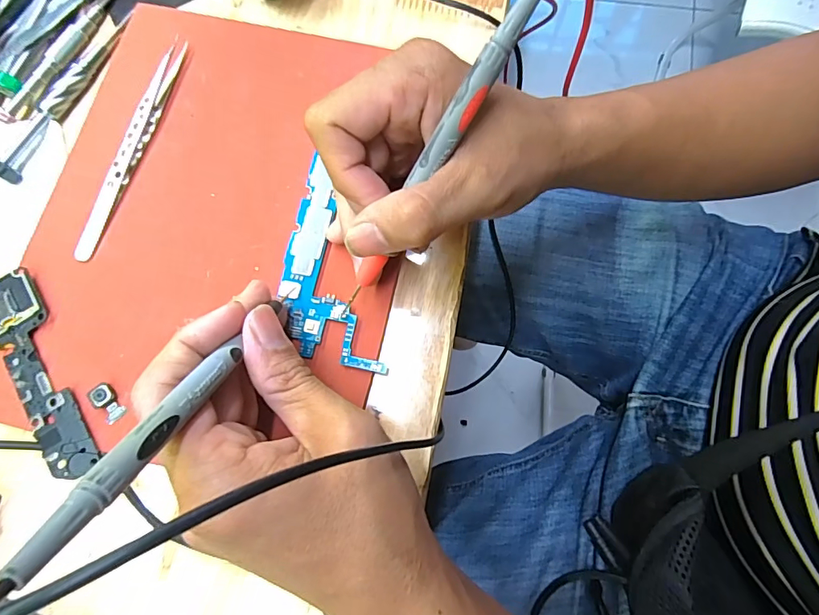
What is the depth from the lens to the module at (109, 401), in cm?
21.9
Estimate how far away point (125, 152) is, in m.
0.24
